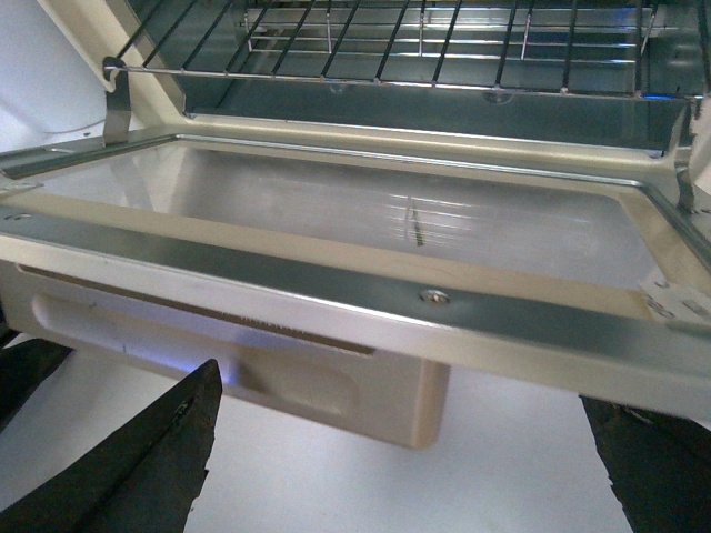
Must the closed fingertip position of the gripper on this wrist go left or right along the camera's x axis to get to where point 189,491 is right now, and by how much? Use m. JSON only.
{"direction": "left", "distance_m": 0.040}

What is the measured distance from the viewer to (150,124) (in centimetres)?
27.1

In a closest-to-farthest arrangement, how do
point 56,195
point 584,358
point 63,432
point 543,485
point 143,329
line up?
1. point 584,358
2. point 143,329
3. point 56,195
4. point 543,485
5. point 63,432

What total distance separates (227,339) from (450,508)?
0.442 feet

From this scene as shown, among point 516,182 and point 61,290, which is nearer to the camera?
point 61,290

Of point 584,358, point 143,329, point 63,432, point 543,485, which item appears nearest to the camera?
point 584,358

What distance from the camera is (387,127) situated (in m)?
0.23

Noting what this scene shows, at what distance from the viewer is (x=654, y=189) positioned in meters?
0.19

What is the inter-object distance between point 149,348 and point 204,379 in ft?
0.14

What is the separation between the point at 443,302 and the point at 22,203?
13.3cm

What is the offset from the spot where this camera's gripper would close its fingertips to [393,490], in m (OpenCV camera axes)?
(0.009, 0.074, 0.094)

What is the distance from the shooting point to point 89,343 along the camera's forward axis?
0.426 feet

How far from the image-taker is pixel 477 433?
200 mm

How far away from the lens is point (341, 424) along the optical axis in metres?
0.11

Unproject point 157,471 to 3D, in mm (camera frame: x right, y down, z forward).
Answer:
(-33, 33, 73)

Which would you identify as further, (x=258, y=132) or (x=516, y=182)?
(x=258, y=132)

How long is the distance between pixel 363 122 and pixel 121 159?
0.408 ft

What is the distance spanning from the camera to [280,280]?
0.303 ft

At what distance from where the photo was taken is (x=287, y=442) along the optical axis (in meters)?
0.21

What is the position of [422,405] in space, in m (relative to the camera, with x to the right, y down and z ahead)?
(0.015, 0.030, 0.099)

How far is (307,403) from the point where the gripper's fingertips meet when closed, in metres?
0.02

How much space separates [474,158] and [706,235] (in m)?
0.10

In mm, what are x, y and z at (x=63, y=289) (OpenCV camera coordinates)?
(-81, 5, 122)

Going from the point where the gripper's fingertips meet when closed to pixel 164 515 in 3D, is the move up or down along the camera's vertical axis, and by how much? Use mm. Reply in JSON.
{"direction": "down", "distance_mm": 20}

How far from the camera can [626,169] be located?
20.3cm

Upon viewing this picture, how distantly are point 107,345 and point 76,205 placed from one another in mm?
47

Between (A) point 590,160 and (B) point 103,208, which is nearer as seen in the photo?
(B) point 103,208
